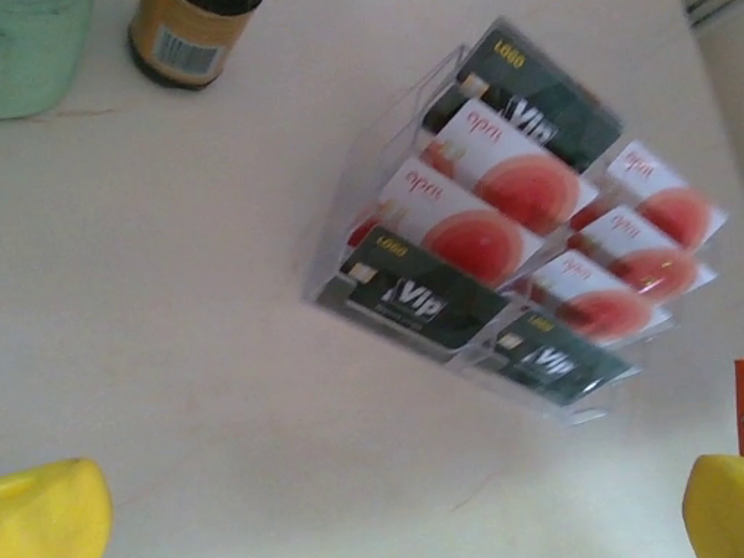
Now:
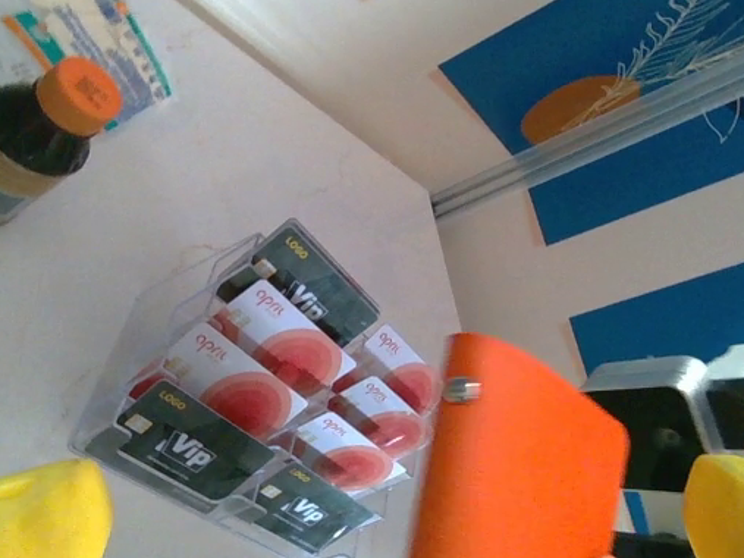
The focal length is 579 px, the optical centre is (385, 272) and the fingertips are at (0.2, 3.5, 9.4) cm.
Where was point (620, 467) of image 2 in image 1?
out of view
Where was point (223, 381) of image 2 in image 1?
[443, 222]
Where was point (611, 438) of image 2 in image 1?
out of view
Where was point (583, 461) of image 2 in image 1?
out of view
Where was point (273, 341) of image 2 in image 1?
[495, 173]
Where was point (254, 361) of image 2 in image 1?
[475, 198]
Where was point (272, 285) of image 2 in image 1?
[485, 105]
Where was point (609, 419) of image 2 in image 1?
out of view
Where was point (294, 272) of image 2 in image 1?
[509, 86]
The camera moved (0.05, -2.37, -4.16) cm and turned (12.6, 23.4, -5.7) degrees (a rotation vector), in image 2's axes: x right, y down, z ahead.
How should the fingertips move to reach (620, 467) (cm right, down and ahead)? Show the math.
In image 1: out of view, so can't triangulate
Depth ≈ 16.4 cm
Right of the camera = (x - centre x) * depth / focal length = (620 - 385) * 16.4 / 579 = 6.7 cm
Down from the camera = (y - centre y) * depth / focal length = (467 - 272) * 16.4 / 579 = 5.5 cm
From the fingertips = (right, down, depth) - fingertips = (6.7, 5.5, 16.4) - (0.2, 3.5, 9.4) = (6.5, 2.0, 7.0) cm
Between the fingers? no
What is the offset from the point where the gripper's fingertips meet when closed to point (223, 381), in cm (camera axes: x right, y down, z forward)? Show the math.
In image 1: (443, 222)
Lens distortion: small
Corrected for the turn = (443, 222) rotated by (-12.6, -23.4, 5.7) degrees = (198, 346)
Shift in y = 346 - 381 = -35 px
Pixels from centre = 346 - 272 = 74 px
Depth = (focal length * move down - pixels from centre * move ahead) / shift = (579 * (-2.37) - 74 * (-4.16)) / (-35) = (-1372.23 - (-307.84)) / (-35) = -1064.39 / (-35) = 30.4 cm
Right of the camera = (x - centre x) * depth / focal length = (223 - 385) * 30.4 / 579 = -8.5 cm
Down from the camera = (y - centre y) * depth / focal length = (381 - 272) * 30.4 / 579 = 5.7 cm
From the fingertips = (right, down, depth) - fingertips = (-8.5, 5.7, 30.4) - (0.2, 3.5, 9.4) = (-8.7, 2.2, 21.0) cm
Between the fingers? no
